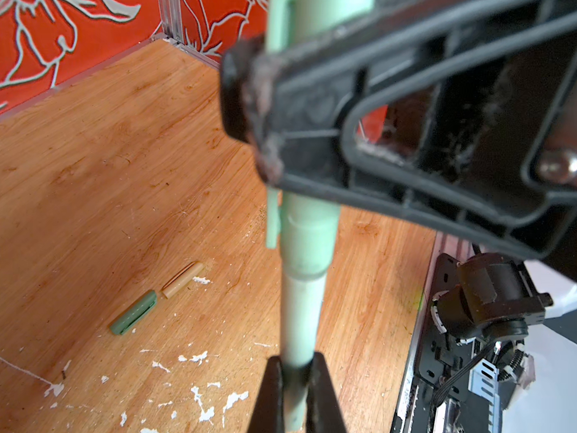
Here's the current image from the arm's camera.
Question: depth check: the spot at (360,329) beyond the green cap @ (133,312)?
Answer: Yes

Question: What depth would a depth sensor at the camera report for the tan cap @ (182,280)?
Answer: Approximately 0.375 m.

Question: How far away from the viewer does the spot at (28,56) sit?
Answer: It's about 0.475 m away.

